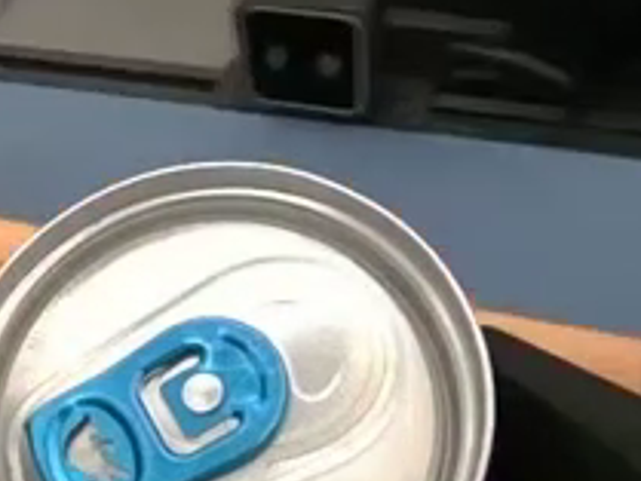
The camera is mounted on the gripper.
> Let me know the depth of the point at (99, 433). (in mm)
103
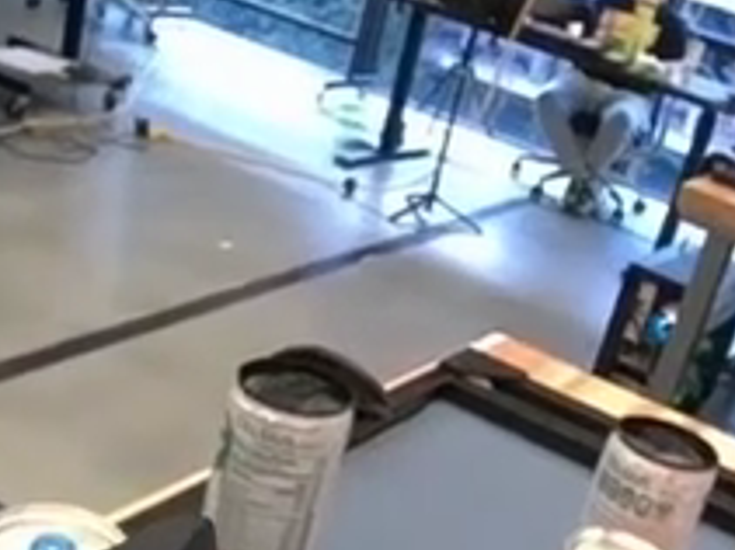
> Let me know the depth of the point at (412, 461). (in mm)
810
